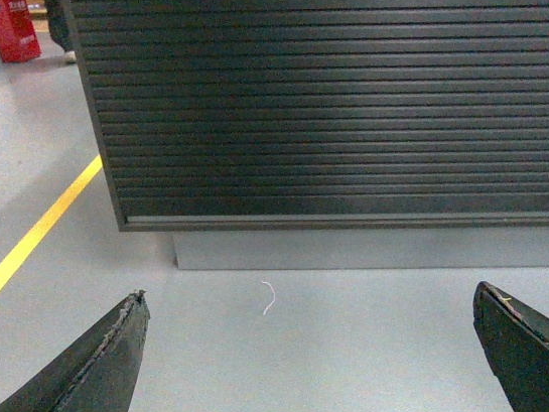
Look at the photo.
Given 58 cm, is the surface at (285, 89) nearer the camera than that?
no

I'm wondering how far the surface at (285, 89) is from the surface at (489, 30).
35.4 cm

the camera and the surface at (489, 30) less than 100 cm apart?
yes

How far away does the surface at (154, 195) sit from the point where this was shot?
84.3 cm

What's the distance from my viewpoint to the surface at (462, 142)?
77.4 cm

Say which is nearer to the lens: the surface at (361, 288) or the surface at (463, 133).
the surface at (463, 133)

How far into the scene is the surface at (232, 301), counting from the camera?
88.4 cm

